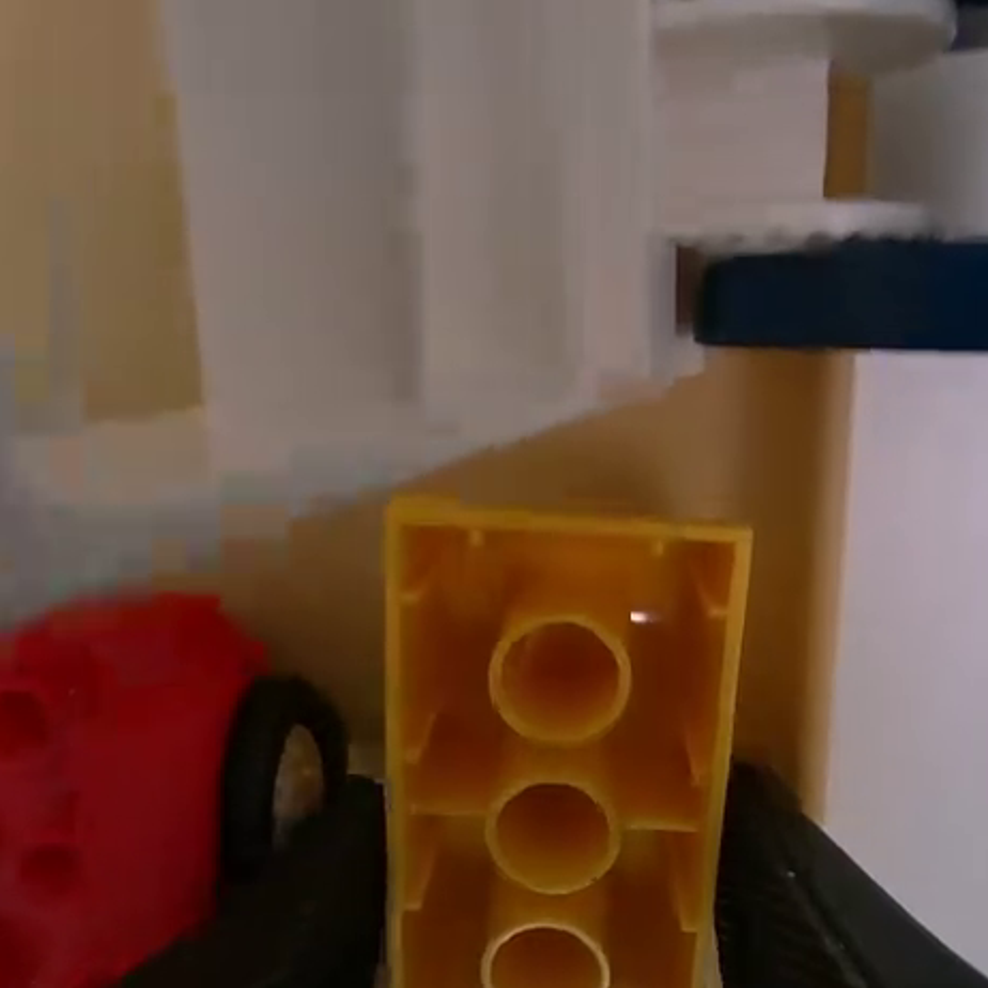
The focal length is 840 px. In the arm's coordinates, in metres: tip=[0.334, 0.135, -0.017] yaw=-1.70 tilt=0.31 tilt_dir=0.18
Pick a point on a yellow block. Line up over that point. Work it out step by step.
Yellow block: at (561, 730)
Spot straight below the gripper: (550, 815)
Error right in the image: about 0.002 m
Error up in the image: about 0.017 m
Image right, in the arm's axes = (cos(yaw), sin(yaw)) = (cos(-1.70), sin(-1.70)) = (-0.129, -0.992)
Image up, in the arm's axes = (-sin(yaw), cos(yaw)) = (0.992, -0.129)
Move = error right * image right + error up * image up = 0.002 * (-0.129, -0.992) + 0.017 * (0.992, -0.129) = (0.017, -0.004) m
Goal = tip + move = (0.334, 0.135) + (0.017, -0.004) = (0.351, 0.131) m
Length of the move = sqrt(0.017^2 + (-0.004)^2) = 0.017 m
Lined up already (within 0.02 m)? 0.017 < 0.02, so yes
